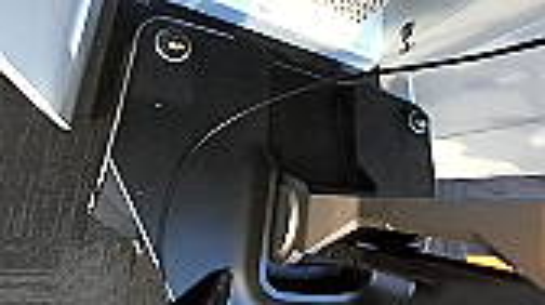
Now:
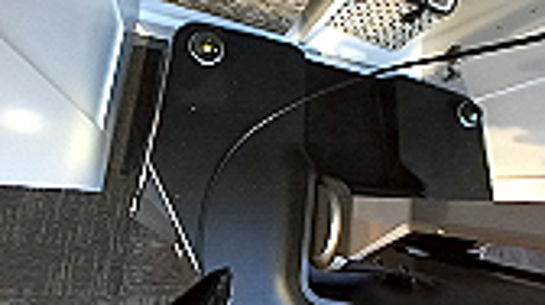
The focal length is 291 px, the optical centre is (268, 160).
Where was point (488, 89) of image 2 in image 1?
[436, 99]
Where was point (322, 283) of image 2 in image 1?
[280, 277]
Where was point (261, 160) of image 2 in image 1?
[224, 159]
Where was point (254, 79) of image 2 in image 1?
[220, 78]
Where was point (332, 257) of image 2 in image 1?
[290, 251]
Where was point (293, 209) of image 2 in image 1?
[255, 206]
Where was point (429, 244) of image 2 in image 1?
[377, 238]
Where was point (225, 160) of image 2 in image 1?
[189, 157]
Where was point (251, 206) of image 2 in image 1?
[213, 203]
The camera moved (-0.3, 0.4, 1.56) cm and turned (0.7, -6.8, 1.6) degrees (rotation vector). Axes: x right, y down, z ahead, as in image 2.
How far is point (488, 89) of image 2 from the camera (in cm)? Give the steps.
In image 1: (436, 99)
Lens distortion: small
Corrected for the turn = (436, 99) rotated by (-0.7, 6.8, -1.6) degrees = (483, 92)
Shift in x = 483 - 488 = -5 px, too small to triangulate
Estimated depth: about 68.1 cm
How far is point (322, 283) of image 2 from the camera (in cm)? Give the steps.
In image 1: (280, 277)
Lens distortion: small
Corrected for the turn = (280, 277) rotated by (-0.7, 6.8, -1.6) degrees = (318, 282)
Shift in x = 318 - 322 = -4 px, too small to triangulate
Estimated depth: about 46.3 cm
